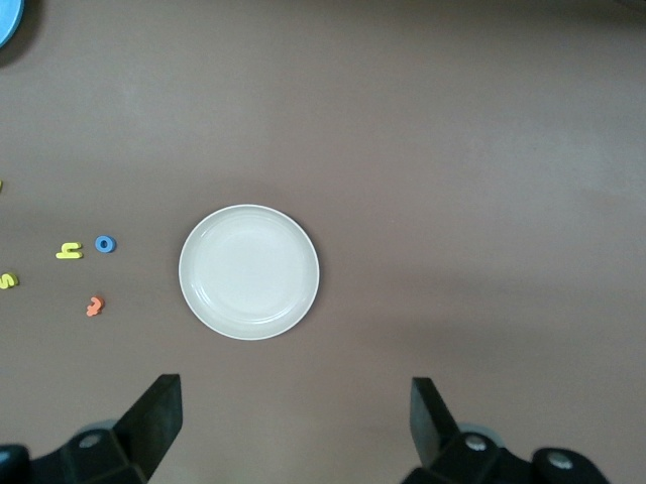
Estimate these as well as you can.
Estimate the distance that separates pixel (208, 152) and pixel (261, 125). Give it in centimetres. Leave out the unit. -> 8.5
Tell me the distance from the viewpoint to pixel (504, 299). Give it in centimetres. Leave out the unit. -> 58.8
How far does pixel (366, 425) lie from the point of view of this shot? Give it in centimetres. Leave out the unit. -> 61.9
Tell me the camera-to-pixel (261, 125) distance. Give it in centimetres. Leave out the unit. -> 54.3
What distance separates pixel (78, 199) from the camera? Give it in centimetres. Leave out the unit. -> 55.7
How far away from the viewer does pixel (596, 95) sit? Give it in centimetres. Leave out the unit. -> 54.1
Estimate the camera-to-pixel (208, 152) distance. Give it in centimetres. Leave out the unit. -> 54.8
